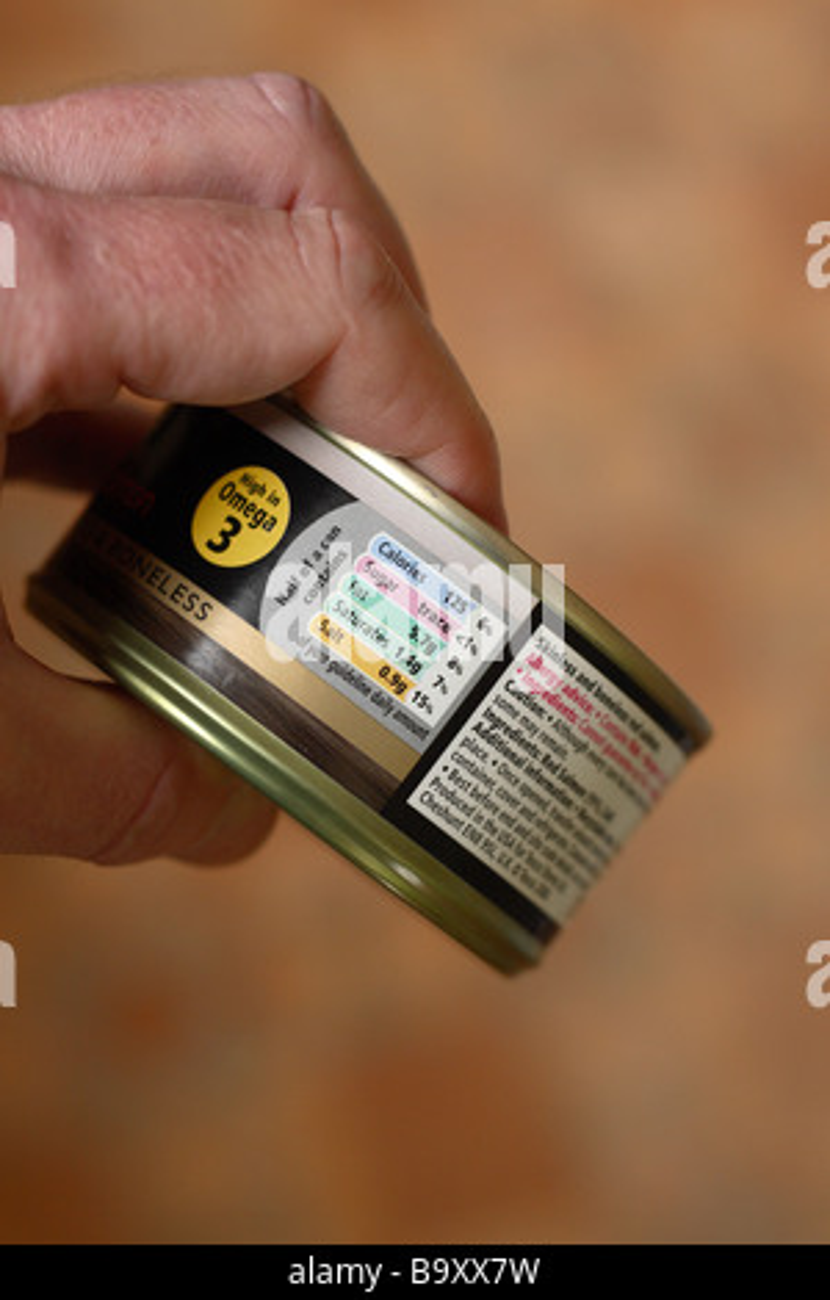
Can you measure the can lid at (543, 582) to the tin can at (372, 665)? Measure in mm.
Around 26 mm, point to point.
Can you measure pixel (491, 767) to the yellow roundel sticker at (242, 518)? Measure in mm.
Around 47 mm, point to point.
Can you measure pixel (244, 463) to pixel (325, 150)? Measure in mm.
Around 51 mm, point to point.
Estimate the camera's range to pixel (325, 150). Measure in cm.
Depth: 35.3 cm.
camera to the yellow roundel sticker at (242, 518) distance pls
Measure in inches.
Estimated at 13.1 in.
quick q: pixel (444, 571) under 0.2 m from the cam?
no
